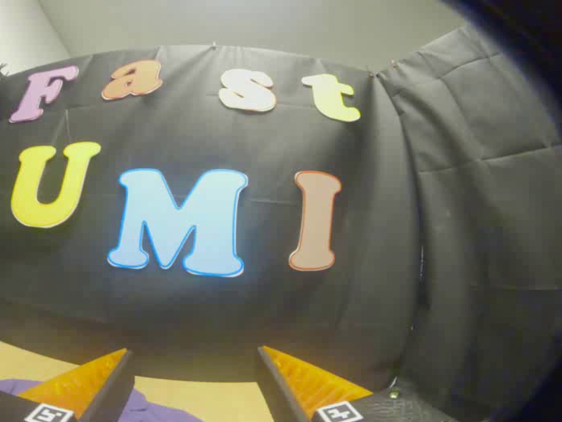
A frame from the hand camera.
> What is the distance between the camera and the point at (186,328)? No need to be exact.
54 cm.
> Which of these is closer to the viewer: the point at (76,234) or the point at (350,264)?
The point at (76,234).
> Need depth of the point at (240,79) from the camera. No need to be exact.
82 cm.
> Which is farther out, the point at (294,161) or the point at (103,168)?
The point at (294,161).
